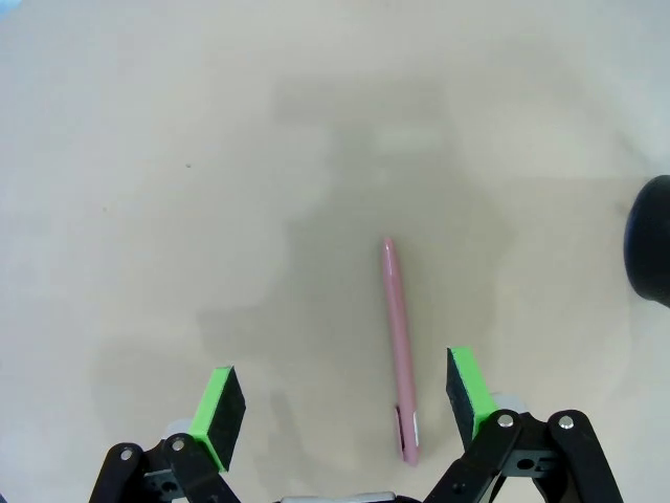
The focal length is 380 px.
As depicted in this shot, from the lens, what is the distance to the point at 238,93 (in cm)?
16.7

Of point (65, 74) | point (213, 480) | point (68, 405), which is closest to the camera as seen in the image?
point (213, 480)

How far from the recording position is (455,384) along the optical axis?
12.3 centimetres

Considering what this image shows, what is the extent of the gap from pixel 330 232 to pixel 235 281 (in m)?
0.055

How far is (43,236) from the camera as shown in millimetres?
185

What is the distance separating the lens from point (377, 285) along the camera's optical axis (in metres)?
0.188

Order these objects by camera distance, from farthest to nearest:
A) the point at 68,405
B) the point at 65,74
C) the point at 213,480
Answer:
the point at 68,405
the point at 65,74
the point at 213,480

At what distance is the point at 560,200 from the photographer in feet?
0.577

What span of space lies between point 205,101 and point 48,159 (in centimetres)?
10.9

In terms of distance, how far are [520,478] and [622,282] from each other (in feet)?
0.505

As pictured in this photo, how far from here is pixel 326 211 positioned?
180mm

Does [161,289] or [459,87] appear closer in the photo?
[459,87]

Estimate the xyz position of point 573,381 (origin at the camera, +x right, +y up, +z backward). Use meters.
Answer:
(0.150, -0.078, -0.201)

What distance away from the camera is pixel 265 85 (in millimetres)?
166

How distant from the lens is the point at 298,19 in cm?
15.9

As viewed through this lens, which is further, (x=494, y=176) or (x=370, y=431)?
(x=370, y=431)

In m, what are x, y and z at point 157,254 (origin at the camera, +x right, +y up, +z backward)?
(-0.095, 0.003, -0.186)

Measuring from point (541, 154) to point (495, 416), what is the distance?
138 millimetres

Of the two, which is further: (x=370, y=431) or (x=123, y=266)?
(x=370, y=431)

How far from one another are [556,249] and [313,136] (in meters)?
0.140

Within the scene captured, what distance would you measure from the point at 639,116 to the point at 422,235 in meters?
0.157

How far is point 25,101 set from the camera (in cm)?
16.5

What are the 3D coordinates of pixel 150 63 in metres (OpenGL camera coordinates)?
(-0.098, 0.102, -0.163)
